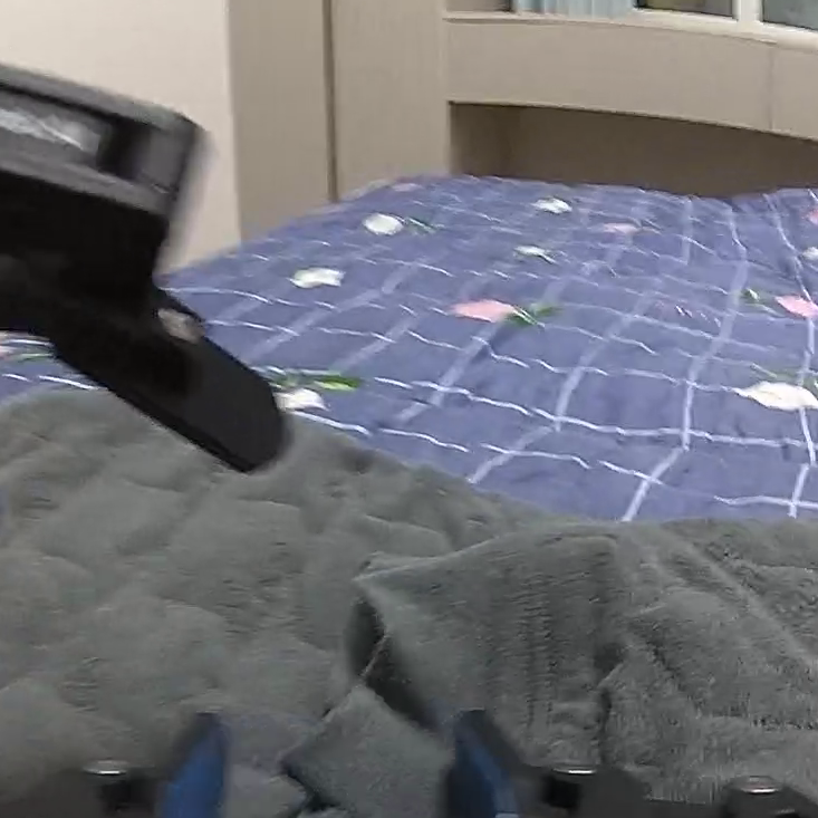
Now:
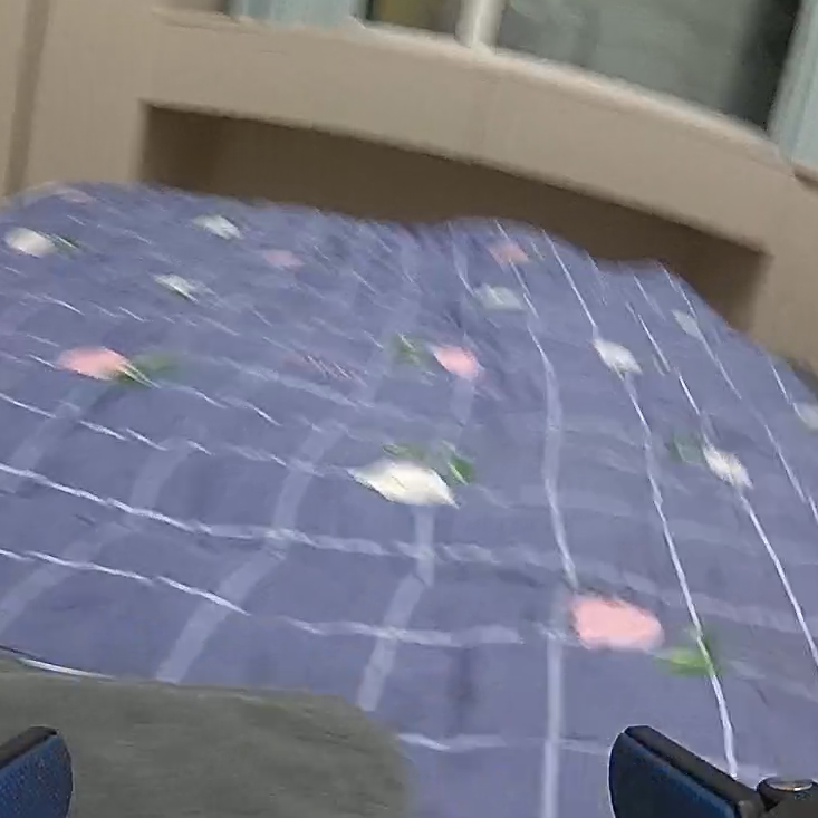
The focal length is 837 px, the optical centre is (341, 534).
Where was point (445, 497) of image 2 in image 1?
[814, 404]
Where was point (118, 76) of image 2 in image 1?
[419, 79]
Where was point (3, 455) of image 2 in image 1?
[433, 378]
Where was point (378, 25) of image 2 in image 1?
[653, 8]
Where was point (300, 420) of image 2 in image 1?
[676, 350]
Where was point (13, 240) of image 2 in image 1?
[369, 223]
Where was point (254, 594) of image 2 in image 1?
[675, 475]
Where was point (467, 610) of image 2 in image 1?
out of view
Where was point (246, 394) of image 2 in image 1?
[625, 332]
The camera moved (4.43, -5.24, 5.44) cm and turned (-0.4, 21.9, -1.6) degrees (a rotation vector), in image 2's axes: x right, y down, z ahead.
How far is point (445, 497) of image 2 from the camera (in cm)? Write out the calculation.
Match in image 1: (814, 404)
Lens distortion: too large to triangulate
Estimated depth ≈ 44.1 cm
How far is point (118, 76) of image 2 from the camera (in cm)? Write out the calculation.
Match in image 1: (419, 79)
Lens distortion: too large to triangulate
Estimated depth ≈ 152.9 cm
